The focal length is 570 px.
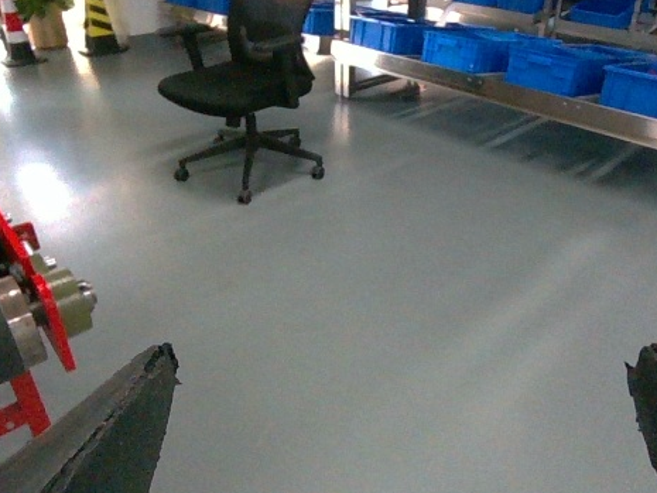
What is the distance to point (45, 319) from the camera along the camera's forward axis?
52.6 centimetres

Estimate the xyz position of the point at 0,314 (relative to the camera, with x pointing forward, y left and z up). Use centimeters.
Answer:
(48.8, 27.5, -5.7)

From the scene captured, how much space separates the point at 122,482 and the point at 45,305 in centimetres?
47.1

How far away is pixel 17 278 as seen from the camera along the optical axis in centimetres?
55.4

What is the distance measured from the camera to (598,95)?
232.1 centimetres

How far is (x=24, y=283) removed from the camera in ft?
1.81

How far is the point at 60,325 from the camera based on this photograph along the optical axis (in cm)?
50.3

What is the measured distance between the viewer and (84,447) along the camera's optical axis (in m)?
0.07

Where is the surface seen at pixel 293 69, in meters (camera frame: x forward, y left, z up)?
(2.156, 0.135, 0.674)

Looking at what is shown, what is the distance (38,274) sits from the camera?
0.51m

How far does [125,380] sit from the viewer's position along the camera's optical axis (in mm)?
89

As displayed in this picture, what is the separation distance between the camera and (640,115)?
6.747 feet

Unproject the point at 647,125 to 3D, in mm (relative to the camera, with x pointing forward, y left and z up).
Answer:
(2045, -1181, 450)
